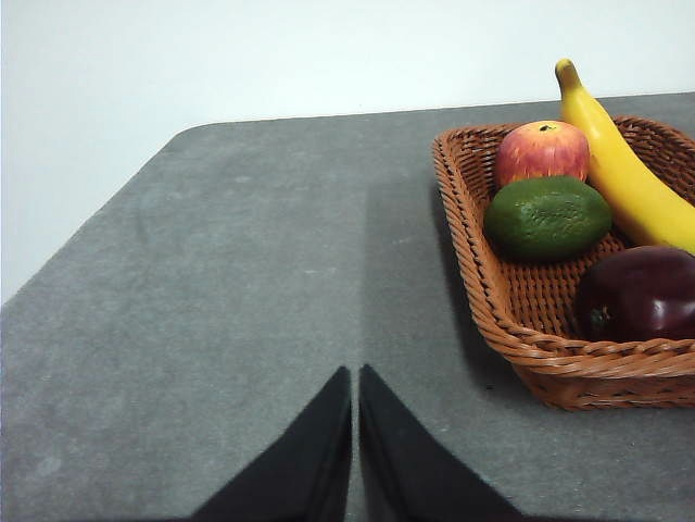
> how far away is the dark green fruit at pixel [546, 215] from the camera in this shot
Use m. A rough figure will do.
The camera is 0.32 metres from the dark green fruit at pixel [546, 215].
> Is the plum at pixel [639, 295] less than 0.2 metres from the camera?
No
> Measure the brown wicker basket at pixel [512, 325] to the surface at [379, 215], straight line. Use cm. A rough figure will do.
Somewhere around 24 centimetres.
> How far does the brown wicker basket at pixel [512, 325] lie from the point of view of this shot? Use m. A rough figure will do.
Around 0.21 metres.
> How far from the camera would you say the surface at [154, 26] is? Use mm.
The depth is 655 millimetres.
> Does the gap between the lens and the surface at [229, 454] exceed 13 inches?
No
